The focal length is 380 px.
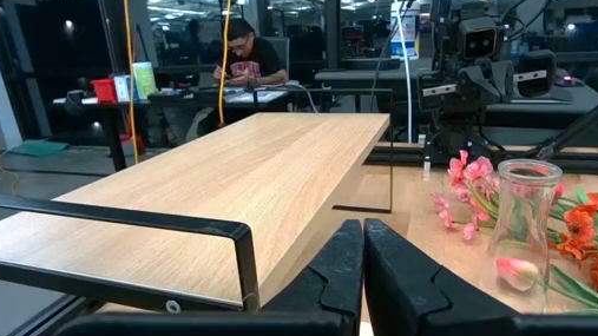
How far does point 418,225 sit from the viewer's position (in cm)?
51.5

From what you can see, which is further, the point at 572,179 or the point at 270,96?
the point at 270,96

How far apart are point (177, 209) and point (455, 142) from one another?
23.26 inches

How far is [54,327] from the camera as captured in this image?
36.3 centimetres

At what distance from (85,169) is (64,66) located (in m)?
1.036

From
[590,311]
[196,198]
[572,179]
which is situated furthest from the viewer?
[572,179]

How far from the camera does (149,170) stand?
13.39 inches

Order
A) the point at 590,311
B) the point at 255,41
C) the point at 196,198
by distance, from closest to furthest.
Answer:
1. the point at 196,198
2. the point at 590,311
3. the point at 255,41

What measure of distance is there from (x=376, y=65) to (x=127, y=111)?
189.6 centimetres

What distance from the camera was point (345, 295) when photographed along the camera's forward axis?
0.208ft

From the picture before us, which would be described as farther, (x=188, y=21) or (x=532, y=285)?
(x=188, y=21)

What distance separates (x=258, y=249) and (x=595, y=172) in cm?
70.0

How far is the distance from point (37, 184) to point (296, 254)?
374.5 cm

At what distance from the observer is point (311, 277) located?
0.071 m

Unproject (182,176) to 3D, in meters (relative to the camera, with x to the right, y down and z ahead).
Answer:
(-0.095, 0.007, 0.320)

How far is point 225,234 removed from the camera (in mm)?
145

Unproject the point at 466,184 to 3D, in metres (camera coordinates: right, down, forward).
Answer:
(0.232, 0.023, 0.513)

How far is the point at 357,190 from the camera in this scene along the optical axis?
64.6cm

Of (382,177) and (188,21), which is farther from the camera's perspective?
(188,21)

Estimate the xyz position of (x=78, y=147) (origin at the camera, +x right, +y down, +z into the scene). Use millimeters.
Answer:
(-2309, -209, 4152)

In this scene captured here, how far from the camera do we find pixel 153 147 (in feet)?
12.394

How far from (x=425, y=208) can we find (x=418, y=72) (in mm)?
589

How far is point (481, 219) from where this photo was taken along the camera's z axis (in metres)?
0.478
